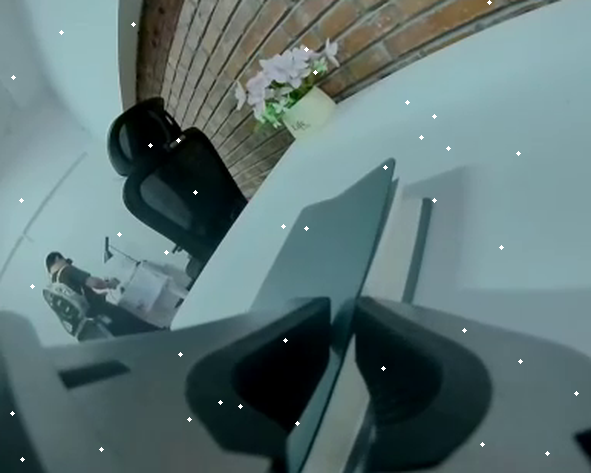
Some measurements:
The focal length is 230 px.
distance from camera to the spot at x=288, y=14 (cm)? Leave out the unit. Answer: 38
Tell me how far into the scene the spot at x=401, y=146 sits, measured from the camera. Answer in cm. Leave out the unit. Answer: 21
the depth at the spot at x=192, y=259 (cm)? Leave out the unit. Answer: 208
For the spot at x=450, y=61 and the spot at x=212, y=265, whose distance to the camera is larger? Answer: spot at x=212, y=265
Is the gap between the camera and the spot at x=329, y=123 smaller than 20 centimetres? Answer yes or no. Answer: No
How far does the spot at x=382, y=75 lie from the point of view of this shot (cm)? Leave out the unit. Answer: 41
